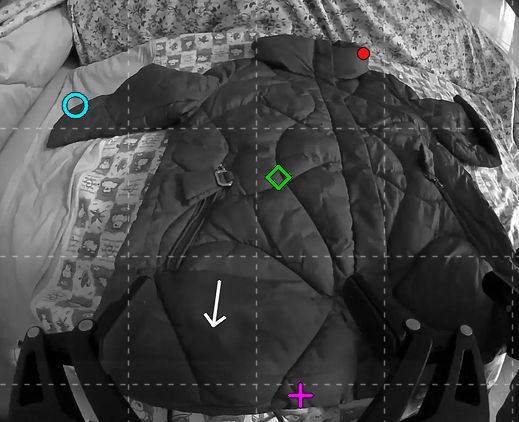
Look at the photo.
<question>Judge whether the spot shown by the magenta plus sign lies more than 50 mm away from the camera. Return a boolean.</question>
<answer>true</answer>
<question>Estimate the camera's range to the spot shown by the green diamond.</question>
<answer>229 mm</answer>
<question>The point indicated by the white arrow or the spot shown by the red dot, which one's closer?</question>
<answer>the point indicated by the white arrow</answer>
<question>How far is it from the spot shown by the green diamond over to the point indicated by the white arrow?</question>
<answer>154 mm</answer>
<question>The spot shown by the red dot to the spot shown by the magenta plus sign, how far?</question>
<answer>591 mm</answer>
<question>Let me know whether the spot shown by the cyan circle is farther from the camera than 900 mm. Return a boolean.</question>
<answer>false</answer>
